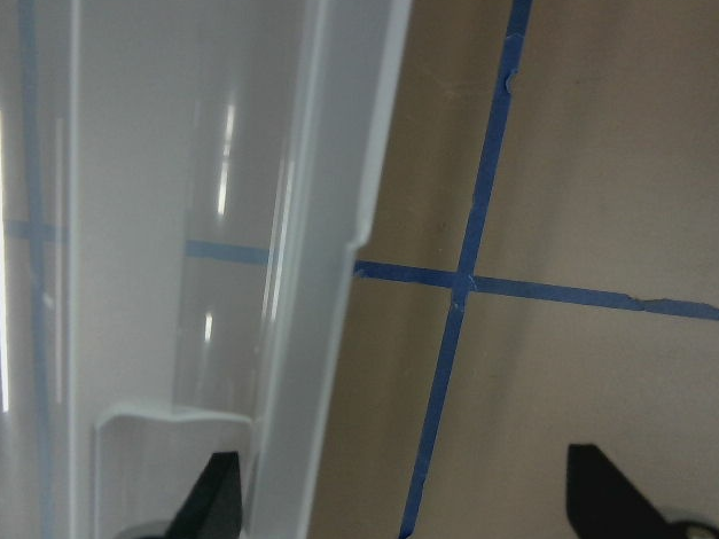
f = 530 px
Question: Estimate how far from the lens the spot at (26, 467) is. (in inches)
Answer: about 13.8 inches

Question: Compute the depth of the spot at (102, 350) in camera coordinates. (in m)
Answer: about 0.324 meters

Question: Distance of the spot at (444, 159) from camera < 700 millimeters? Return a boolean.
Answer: true

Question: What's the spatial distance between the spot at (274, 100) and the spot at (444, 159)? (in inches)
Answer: about 3.8 inches

